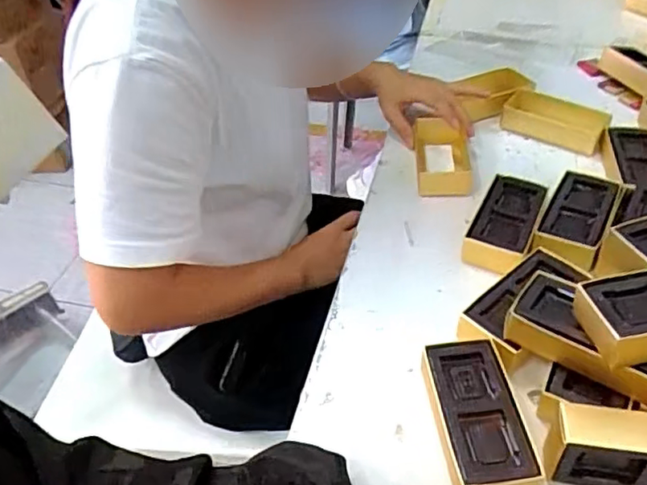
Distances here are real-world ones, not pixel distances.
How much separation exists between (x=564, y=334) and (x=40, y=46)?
209.3cm

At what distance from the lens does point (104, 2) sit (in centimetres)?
53.5

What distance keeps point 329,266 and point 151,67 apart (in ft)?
0.958

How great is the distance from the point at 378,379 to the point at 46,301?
1.310 meters

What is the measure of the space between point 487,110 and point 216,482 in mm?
576

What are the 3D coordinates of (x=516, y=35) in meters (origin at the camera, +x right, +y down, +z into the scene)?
(0.285, -0.306, 0.871)

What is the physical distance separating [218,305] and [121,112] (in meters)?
0.221

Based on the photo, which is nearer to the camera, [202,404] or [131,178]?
[131,178]

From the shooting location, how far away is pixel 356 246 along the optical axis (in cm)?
58.7

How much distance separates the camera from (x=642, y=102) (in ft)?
2.468

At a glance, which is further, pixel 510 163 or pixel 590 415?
pixel 510 163

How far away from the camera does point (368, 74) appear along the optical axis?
76.4 cm

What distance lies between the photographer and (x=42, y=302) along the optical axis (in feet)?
4.979

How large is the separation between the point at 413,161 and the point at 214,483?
18.22 inches

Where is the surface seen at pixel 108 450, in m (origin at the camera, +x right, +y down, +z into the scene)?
(-0.137, 0.133, 0.377)

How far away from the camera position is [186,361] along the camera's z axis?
71.1 centimetres

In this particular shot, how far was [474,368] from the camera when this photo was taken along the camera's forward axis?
1.460ft

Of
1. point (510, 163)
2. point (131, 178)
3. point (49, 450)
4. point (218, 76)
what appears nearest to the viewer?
point (49, 450)

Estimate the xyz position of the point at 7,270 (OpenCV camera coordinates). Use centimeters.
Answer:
(-107.3, 9.4, 200.2)

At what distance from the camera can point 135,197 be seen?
1.671 ft

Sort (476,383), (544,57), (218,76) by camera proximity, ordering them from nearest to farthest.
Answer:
(476,383), (218,76), (544,57)

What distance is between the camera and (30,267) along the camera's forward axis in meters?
1.974

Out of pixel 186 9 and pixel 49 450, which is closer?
pixel 49 450
